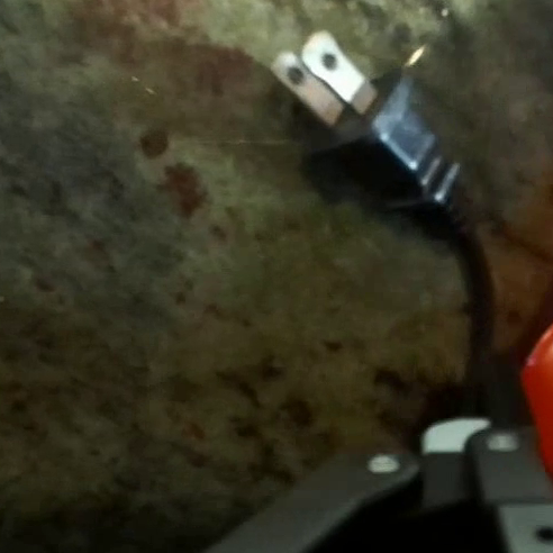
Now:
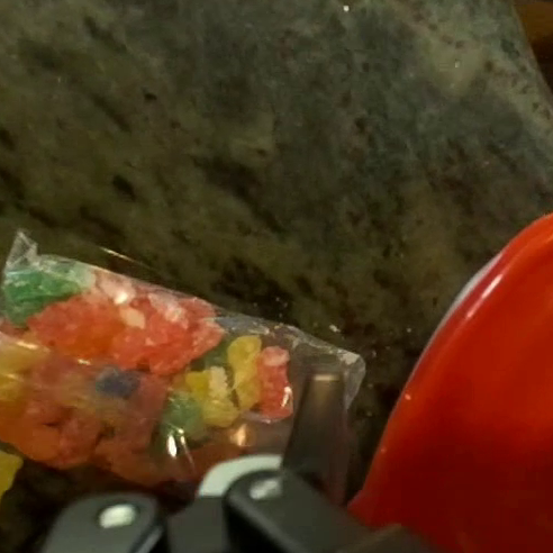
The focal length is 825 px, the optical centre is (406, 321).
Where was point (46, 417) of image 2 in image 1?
out of view
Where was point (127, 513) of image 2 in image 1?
on the gripper
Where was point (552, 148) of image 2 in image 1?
out of view
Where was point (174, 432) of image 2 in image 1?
out of view
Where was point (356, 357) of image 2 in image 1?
out of view
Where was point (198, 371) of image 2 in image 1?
out of view
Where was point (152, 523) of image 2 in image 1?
on the gripper
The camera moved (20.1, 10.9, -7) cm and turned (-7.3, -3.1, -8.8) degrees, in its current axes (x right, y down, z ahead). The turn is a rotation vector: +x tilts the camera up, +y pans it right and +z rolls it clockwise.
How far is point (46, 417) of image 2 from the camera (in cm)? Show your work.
Same point in image 1: out of view, so can't triangulate
Depth by eye ≈ 30.2 cm
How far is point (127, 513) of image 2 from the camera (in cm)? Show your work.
Same point in image 1: it moves with the camera, so can't triangulate
Depth by eye ≈ 10.7 cm
